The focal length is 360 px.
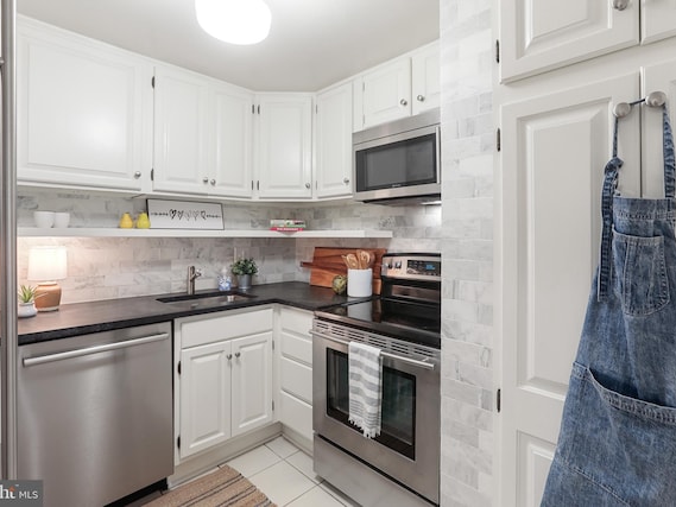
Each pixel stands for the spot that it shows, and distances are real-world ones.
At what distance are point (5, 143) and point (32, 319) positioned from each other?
5.17ft

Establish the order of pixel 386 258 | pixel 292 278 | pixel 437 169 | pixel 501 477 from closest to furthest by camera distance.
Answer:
pixel 501 477, pixel 437 169, pixel 386 258, pixel 292 278

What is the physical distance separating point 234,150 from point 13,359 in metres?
2.16

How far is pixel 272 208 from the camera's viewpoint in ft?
10.3

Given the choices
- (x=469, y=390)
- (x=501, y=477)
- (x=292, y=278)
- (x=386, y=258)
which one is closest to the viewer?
(x=501, y=477)

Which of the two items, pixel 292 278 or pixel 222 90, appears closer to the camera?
pixel 222 90

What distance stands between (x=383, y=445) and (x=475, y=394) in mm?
638

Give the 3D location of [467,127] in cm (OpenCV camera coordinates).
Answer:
(47, -45, 129)

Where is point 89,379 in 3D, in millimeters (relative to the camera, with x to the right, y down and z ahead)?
(-1143, 580, 1659)

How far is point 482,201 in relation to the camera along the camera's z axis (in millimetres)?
1249

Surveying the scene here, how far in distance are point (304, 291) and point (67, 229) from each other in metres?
1.48

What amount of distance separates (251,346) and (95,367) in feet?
2.75

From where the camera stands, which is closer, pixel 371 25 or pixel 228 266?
pixel 371 25

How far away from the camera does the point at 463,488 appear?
133 cm

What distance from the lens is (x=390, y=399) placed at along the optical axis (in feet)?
5.55

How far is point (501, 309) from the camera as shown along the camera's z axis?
1000mm

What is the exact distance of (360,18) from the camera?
1.78m

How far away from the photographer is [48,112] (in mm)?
1816

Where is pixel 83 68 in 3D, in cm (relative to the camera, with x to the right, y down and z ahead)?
(-136, -99, 192)

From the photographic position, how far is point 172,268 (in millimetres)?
2579

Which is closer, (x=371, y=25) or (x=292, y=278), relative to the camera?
(x=371, y=25)

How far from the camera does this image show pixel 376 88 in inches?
88.7

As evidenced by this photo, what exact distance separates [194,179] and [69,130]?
678 millimetres
